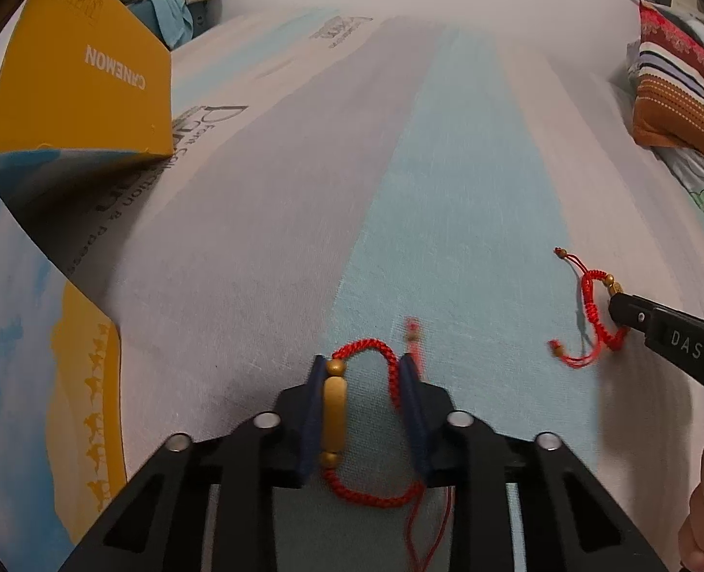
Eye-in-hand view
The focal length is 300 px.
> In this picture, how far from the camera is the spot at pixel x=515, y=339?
I'd estimate 0.130m.
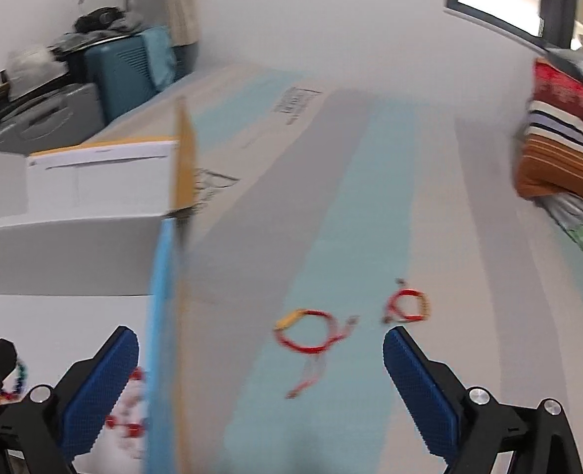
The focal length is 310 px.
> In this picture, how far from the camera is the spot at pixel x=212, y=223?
I'd estimate 0.457m.
